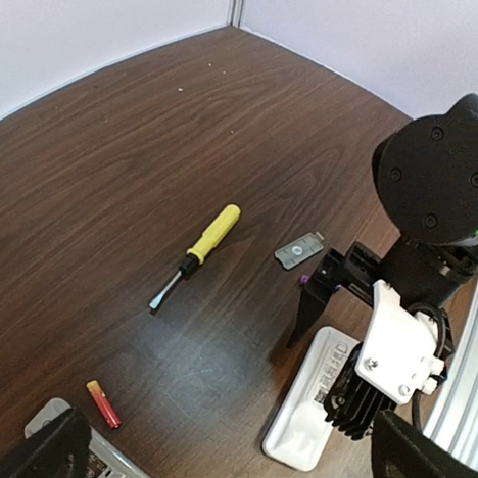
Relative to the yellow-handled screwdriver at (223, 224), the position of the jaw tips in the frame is lower.
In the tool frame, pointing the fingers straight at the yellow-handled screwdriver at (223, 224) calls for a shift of 0.3 inches left and 1.3 inches down.
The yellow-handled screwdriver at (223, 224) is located 11.1 inches from the end effector's fingertips.
